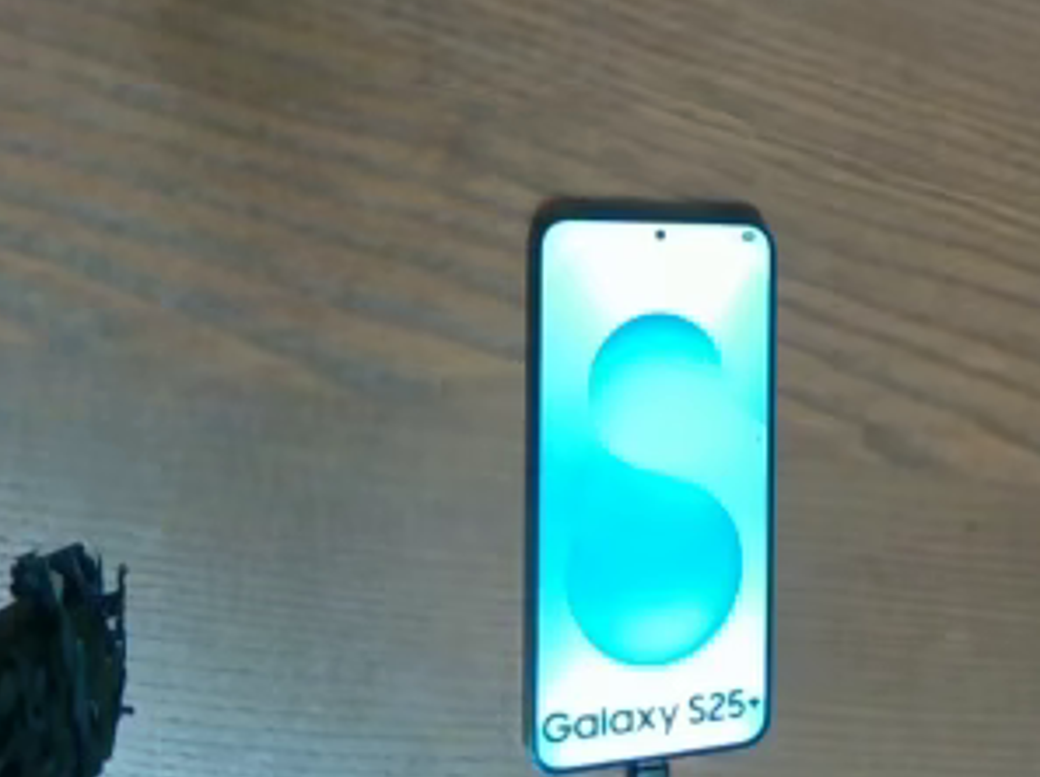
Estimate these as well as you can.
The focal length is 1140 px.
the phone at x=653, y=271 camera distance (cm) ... 33.2
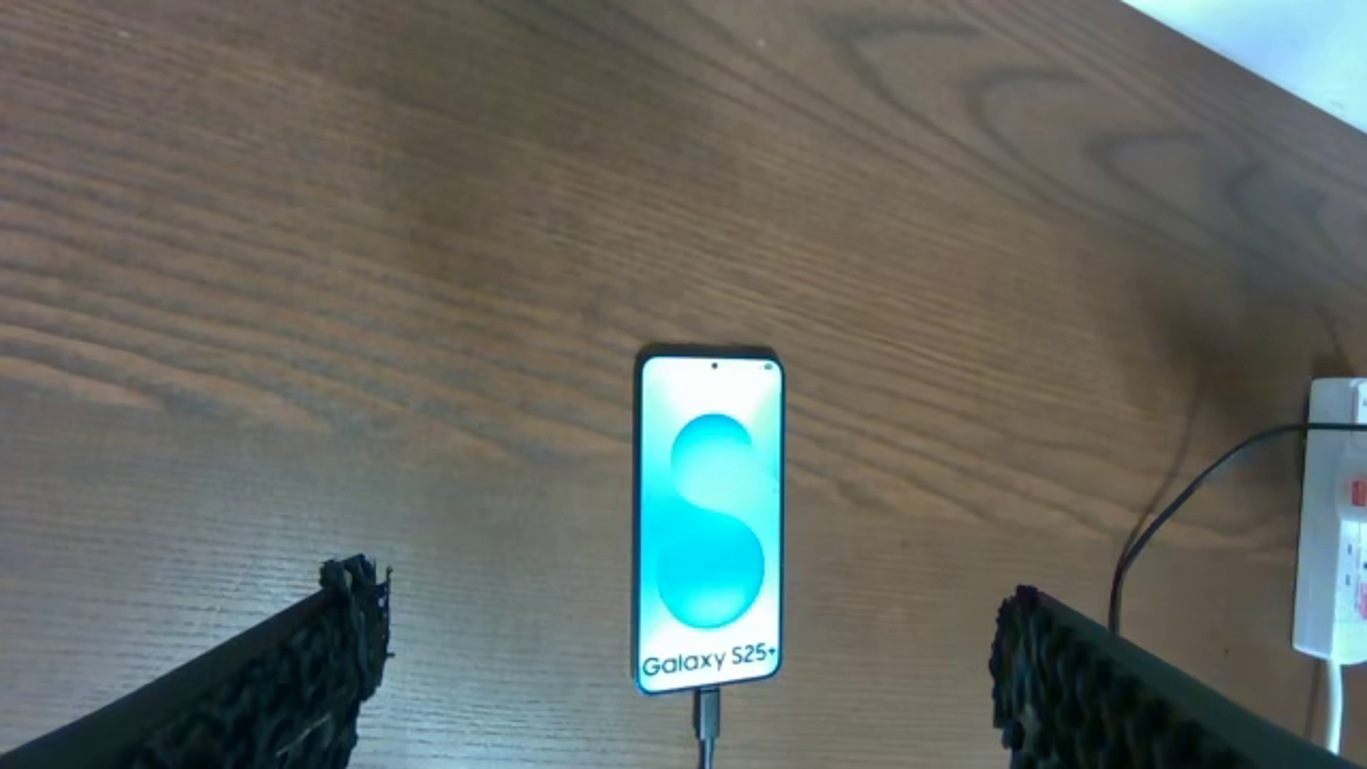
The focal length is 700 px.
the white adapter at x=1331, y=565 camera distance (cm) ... 49.4
